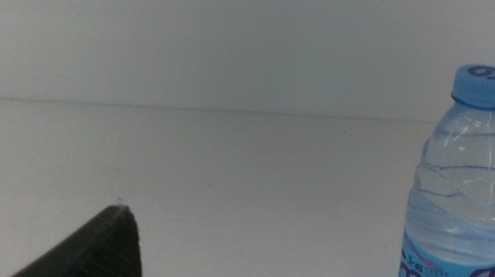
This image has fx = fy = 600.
Say the depth of the blue cap. (Unit: inches) Format: JSON

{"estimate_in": 12.2}

What forward distance along the tool axis separates the fingertips from the bottle? (Unit: inches) Format: JSON

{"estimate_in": 7.3}

Does the blue cap lie left or right of the jaws? Format: JSON

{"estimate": "right"}

